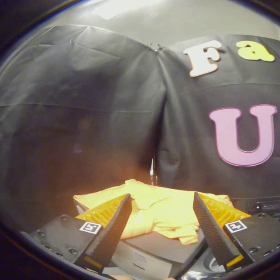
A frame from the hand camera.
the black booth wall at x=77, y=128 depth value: 17.2in
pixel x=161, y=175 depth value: 26.5in
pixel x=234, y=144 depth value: 17.2in
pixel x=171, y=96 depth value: 26.0in
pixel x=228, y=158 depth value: 18.1in
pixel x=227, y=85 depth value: 17.7in
